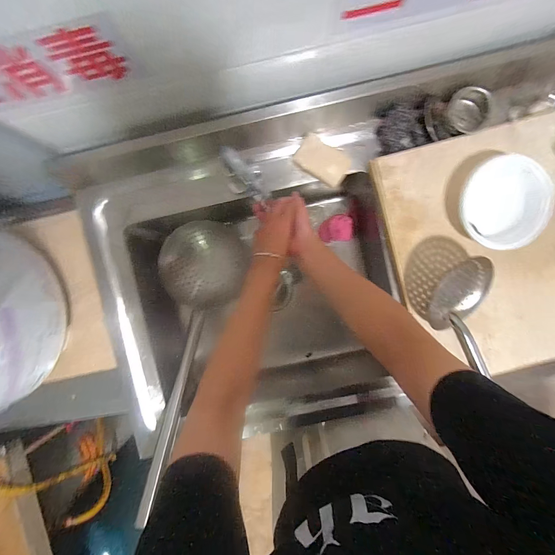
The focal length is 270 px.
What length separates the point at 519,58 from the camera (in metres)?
0.49

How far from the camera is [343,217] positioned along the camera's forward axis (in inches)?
26.27

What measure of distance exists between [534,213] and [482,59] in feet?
0.90

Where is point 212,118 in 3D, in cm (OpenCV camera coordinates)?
(-12.0, -29.6, 50.8)

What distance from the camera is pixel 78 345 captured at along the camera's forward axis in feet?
2.09

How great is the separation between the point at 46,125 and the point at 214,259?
1.283 feet

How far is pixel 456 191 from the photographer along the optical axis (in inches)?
19.64

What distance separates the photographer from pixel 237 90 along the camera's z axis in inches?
19.14

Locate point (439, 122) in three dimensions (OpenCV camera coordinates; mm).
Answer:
(293, -281, 487)

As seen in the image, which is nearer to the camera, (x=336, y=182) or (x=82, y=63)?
(x=82, y=63)

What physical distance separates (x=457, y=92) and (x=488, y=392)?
1.672 ft

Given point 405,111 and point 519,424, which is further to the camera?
point 405,111

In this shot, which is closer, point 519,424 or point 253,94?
point 519,424

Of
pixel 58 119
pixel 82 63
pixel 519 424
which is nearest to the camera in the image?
pixel 519 424

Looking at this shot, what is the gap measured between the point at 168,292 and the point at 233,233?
22.4 centimetres

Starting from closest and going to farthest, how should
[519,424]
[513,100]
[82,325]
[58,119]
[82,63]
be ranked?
1. [519,424]
2. [82,63]
3. [58,119]
4. [513,100]
5. [82,325]

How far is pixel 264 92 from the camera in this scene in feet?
1.62

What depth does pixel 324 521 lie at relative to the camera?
244 mm

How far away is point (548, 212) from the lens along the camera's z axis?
18.17 inches

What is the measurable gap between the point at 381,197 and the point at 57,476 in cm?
103.3

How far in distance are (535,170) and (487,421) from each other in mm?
440

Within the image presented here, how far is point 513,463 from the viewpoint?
25.4cm

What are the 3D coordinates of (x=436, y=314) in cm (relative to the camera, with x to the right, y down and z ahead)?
(29.9, 6.9, 50.0)
